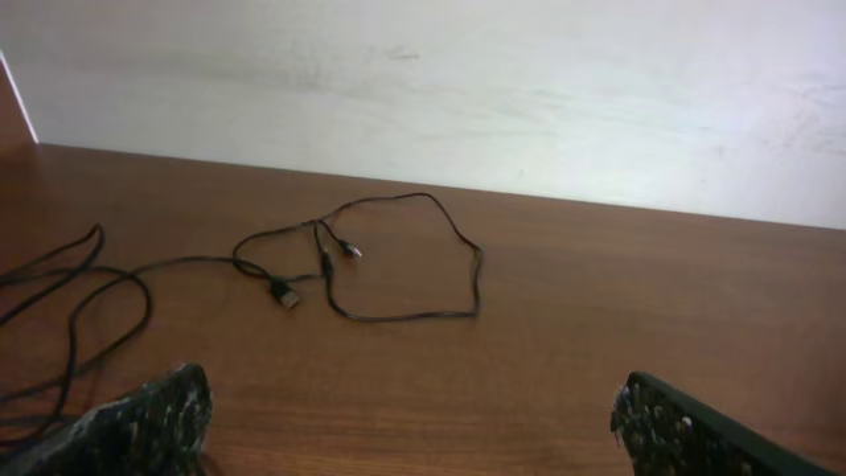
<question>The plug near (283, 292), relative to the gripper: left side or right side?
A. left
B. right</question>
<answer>A</answer>
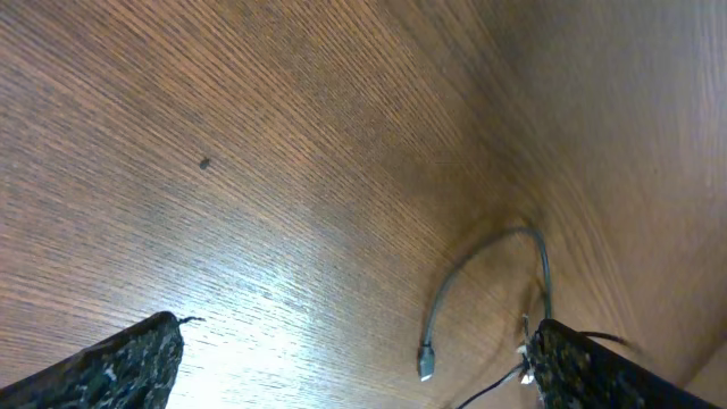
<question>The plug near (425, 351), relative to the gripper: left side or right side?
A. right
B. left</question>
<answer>A</answer>
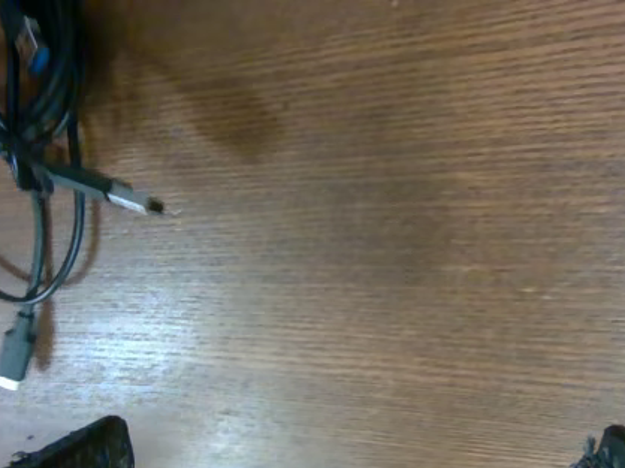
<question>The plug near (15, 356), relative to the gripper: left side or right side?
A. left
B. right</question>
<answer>A</answer>
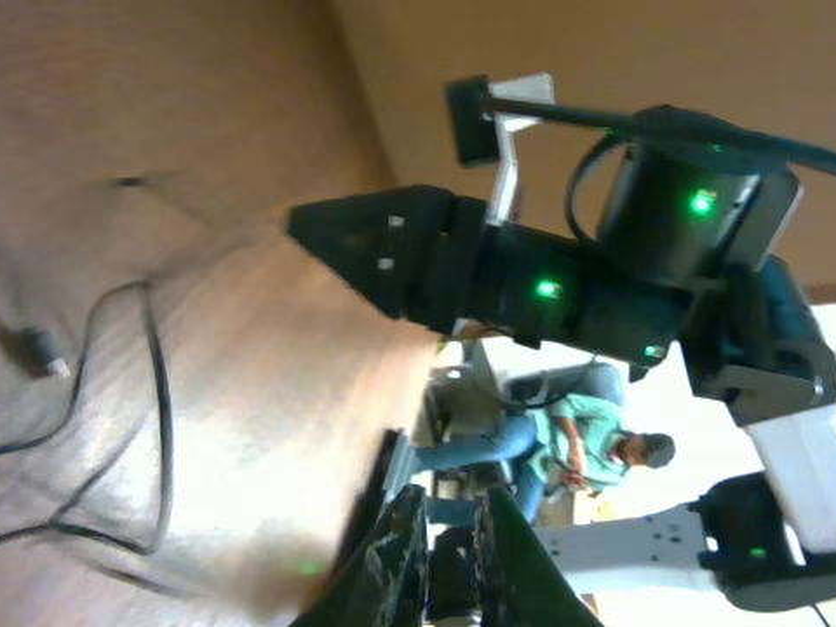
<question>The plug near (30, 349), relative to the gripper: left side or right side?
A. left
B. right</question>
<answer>A</answer>
